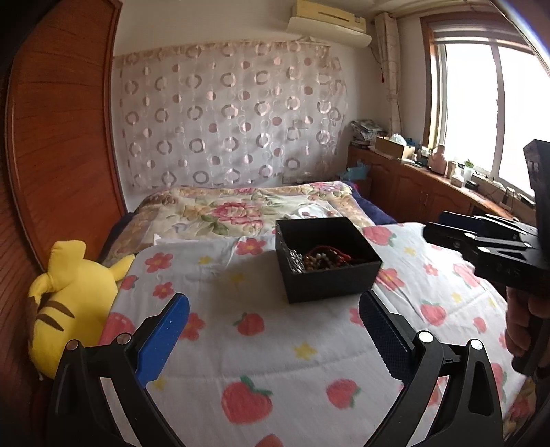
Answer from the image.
**Question:** From this vantage point, how far off is pixel [292, 388]? Round it. Answer in a sentence.
**Answer:** Pixel [292, 388] lies at roughly 0.17 meters from the camera.

**Question:** what depth is pixel [203, 125] at
Round it. Answer in a sentence.
**Answer:** Pixel [203, 125] sits 1.71 meters from the camera.

**Question:** Work out how far pixel [176, 182] is from the camera's viewpoint. Round it. Answer in a sentence.
**Answer:** The distance from the camera to pixel [176, 182] is 1.92 meters.

**Question:** how much farther is pixel [394, 184] compared to pixel [125, 386]
Round it. Answer in a sentence.
**Answer:** Along the optical axis, pixel [394, 184] is offset behind pixel [125, 386] by 1.54 meters.

